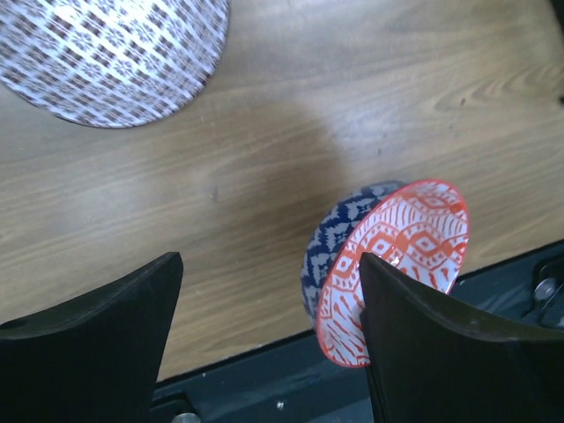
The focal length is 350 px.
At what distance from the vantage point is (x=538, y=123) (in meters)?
0.314

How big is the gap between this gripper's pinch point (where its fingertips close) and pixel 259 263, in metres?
0.151

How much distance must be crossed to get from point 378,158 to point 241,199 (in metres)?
0.118

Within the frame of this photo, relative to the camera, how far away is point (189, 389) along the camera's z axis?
0.336m

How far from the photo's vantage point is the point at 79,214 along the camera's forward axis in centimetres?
24.3

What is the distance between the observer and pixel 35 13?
0.580 ft

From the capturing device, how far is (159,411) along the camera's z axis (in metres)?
0.332

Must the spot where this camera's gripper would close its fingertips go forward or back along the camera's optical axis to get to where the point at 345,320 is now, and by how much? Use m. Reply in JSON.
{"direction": "forward", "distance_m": 0.067}

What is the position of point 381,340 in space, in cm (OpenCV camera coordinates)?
(3.3, 4.2, 11.7)

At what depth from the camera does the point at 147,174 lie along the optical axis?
0.244 m

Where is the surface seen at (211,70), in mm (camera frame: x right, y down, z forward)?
(-36, -73, 171)

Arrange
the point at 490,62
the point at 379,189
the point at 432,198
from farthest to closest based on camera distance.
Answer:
the point at 490,62 → the point at 432,198 → the point at 379,189

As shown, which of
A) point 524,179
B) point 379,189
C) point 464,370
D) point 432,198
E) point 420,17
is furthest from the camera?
point 524,179

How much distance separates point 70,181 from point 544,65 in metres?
0.385

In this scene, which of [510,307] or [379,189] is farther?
[510,307]

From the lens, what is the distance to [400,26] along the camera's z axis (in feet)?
0.811

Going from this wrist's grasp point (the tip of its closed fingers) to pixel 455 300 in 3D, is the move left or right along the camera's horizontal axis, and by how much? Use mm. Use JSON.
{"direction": "right", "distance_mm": 52}

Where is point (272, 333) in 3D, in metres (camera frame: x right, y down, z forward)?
(-0.011, 0.114, 0.334)

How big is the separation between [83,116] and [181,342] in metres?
0.217

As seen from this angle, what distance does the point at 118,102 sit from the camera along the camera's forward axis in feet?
0.605

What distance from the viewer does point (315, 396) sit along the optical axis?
38.5 cm

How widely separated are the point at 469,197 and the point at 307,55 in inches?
8.15

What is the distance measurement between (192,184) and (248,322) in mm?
143

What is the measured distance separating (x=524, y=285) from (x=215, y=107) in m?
0.400

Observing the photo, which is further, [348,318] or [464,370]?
[348,318]

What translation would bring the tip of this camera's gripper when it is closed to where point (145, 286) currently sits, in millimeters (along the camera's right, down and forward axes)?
(-38, 4, -38)

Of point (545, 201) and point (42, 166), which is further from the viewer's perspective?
point (545, 201)
